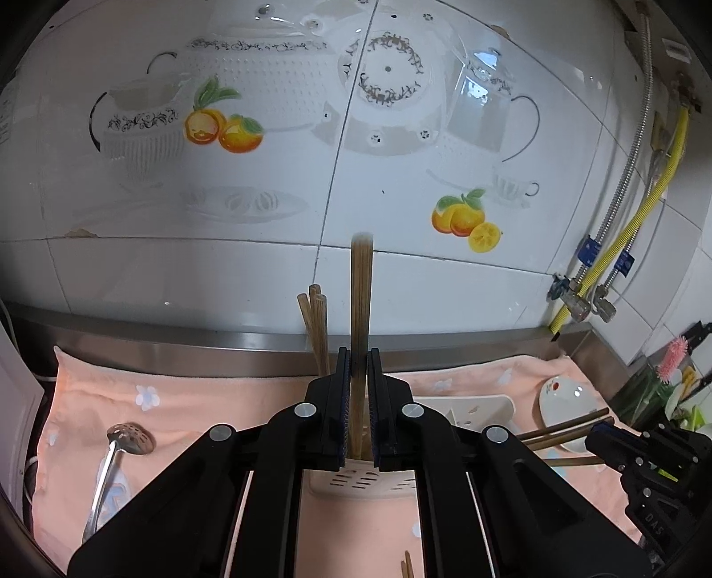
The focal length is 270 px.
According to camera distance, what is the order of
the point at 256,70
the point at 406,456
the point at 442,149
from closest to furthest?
the point at 406,456 → the point at 256,70 → the point at 442,149

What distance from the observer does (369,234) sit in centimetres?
24.8

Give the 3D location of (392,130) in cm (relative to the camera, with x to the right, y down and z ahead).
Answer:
(2.7, -12.6, 19.5)

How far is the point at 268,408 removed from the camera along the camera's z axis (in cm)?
28.0

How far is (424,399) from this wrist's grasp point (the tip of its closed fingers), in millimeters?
138

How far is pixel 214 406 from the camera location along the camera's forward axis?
0.885ft

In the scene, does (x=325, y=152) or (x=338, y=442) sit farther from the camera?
(x=325, y=152)

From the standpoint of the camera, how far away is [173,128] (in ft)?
0.490

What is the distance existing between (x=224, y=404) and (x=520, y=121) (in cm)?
44.7

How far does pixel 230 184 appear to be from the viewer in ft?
0.628

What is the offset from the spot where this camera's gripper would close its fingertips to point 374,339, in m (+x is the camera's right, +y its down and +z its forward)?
(0.018, 0.027, 0.190)

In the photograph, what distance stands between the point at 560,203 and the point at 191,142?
0.407m

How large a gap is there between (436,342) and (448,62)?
0.318 m

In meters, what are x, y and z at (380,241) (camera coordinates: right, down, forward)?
(0.020, -0.043, 0.255)

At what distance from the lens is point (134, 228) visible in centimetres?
18.4

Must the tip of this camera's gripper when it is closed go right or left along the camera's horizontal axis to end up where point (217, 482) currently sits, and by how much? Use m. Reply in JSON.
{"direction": "left", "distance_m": 0.035}

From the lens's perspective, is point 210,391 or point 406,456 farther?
point 210,391

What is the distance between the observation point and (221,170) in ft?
0.599

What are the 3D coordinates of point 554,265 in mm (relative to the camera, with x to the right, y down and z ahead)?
(298, -33, 339)

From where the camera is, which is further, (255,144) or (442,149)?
(442,149)

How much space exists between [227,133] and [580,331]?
70.0cm

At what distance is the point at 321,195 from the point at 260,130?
0.075 m

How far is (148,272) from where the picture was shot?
0.697 ft

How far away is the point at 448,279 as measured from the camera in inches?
11.94

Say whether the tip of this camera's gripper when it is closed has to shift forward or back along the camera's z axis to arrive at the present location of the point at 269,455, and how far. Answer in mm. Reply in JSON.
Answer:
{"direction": "back", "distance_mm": 72}

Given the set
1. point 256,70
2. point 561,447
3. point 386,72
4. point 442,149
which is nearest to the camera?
point 256,70

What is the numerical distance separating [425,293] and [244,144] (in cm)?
24.0
